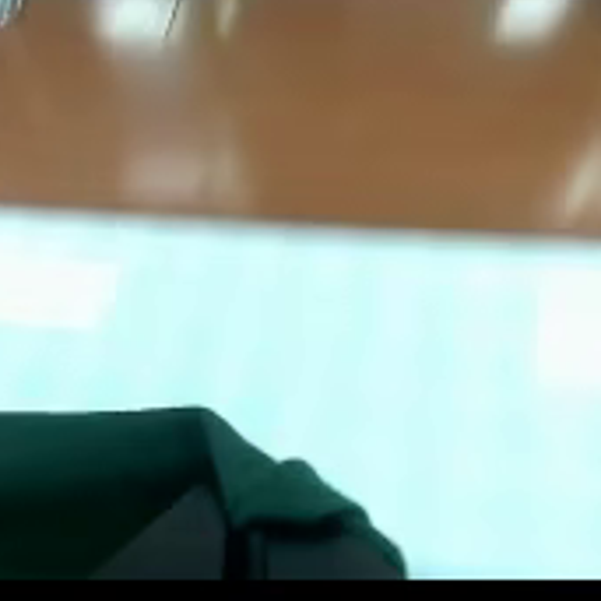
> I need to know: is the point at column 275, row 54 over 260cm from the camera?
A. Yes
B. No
B
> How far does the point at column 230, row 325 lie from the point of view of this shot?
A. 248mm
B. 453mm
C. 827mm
C
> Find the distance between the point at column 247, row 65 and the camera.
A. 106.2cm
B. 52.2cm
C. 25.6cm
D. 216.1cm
A
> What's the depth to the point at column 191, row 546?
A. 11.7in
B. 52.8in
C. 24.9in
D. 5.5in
D
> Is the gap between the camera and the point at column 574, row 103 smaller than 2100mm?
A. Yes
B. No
A
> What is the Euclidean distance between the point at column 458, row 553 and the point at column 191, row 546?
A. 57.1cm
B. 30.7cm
A
